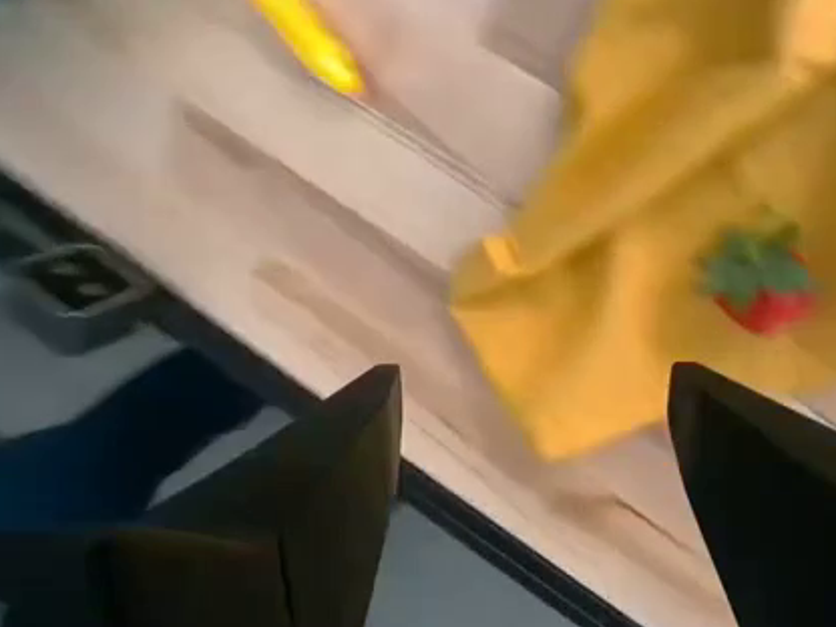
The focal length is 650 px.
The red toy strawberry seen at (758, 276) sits 22 cm from the camera.
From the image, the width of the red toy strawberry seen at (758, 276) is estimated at 3 cm.
